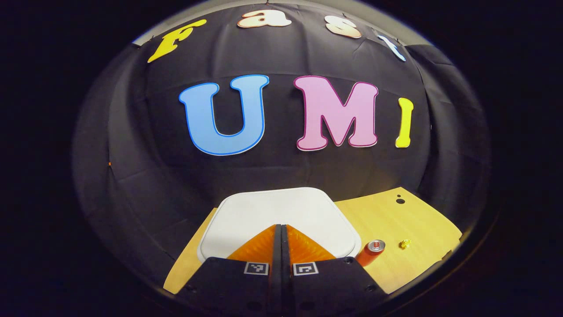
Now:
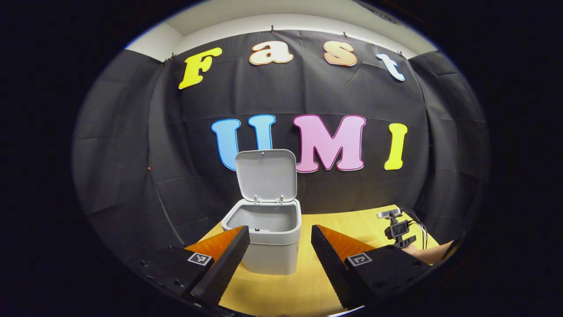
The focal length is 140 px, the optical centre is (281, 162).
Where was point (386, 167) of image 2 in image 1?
[397, 144]
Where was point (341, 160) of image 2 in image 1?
[354, 134]
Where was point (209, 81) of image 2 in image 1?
[184, 47]
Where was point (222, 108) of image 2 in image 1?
[196, 72]
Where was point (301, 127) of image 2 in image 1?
[304, 89]
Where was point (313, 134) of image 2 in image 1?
[320, 99]
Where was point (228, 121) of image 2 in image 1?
[202, 86]
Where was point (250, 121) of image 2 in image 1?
[232, 84]
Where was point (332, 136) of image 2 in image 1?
[344, 104]
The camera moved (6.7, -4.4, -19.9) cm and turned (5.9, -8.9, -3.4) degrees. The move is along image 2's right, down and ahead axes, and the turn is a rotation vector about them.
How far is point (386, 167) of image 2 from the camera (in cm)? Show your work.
In image 1: (397, 144)
Lens distortion: too large to triangulate
Estimated depth ≈ 64.4 cm
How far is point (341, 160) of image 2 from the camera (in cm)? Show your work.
In image 1: (354, 134)
Lens distortion: too large to triangulate
Estimated depth ≈ 65.8 cm
